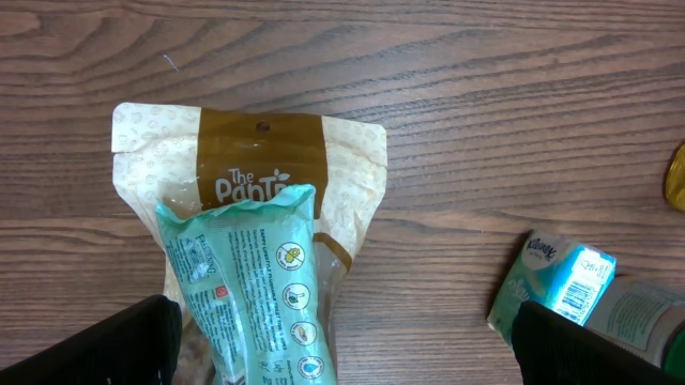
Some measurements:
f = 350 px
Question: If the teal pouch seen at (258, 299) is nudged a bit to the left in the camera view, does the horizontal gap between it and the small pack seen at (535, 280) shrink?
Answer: no

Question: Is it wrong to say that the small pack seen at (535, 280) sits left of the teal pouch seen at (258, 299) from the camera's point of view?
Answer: yes

